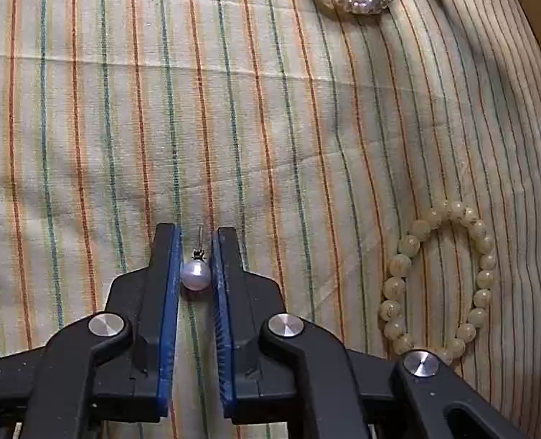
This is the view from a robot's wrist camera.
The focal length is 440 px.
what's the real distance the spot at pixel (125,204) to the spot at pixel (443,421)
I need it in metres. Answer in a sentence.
The distance of the spot at pixel (125,204) from the spot at pixel (443,421) is about 0.094m.
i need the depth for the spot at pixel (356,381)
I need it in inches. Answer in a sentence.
From the viewpoint of this photo, the spot at pixel (356,381) is 2.7in away.
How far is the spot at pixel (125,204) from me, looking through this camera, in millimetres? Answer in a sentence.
The spot at pixel (125,204) lies at roughly 116mm from the camera.
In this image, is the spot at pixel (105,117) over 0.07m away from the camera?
yes
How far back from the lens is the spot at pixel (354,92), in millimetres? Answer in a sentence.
The depth of the spot at pixel (354,92) is 149mm.
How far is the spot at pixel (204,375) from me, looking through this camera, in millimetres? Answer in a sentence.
From the viewpoint of this photo, the spot at pixel (204,375) is 123mm away.
